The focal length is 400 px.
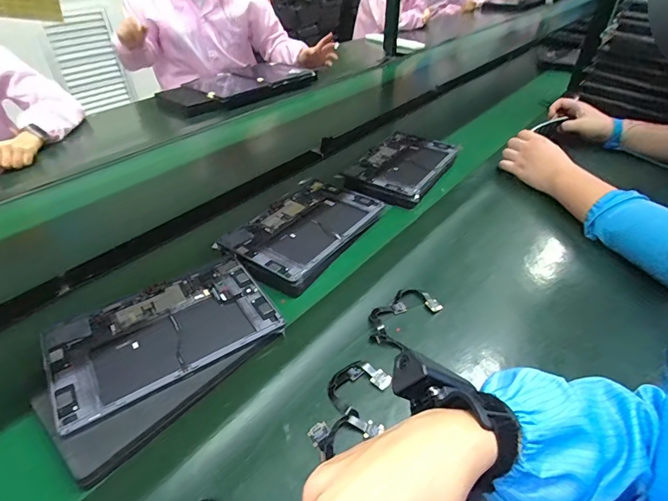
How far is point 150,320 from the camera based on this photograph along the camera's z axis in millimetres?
506

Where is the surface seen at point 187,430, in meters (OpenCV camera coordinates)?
(-0.153, 0.188, 0.414)

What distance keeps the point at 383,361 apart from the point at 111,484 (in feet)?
0.99

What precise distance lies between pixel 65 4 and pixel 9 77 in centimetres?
155.9

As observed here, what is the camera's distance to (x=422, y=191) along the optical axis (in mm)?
753

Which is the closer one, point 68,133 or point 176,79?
point 68,133

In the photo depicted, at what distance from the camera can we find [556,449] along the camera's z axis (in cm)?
26.0

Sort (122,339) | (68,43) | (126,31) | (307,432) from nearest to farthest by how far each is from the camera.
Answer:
(307,432), (122,339), (126,31), (68,43)

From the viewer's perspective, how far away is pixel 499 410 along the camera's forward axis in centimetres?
25.8

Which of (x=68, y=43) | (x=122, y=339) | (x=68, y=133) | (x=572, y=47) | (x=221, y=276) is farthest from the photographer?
(x=68, y=43)

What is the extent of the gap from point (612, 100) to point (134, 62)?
131.8 cm

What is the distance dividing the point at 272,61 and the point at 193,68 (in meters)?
0.29

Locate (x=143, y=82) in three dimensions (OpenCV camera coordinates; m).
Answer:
(-1.143, -1.009, 2.383)

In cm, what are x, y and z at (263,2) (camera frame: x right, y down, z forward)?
(-24.6, -86.8, 139.0)

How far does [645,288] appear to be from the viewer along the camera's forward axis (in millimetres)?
595

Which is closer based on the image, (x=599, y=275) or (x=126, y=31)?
(x=599, y=275)

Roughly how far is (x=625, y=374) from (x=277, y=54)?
1.43m

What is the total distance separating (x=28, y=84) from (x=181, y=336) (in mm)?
975

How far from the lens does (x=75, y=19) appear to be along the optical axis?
2110mm

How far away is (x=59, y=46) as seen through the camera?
2145mm

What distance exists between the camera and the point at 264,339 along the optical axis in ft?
1.59

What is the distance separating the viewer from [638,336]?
25.35 inches

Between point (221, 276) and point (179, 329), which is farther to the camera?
point (221, 276)
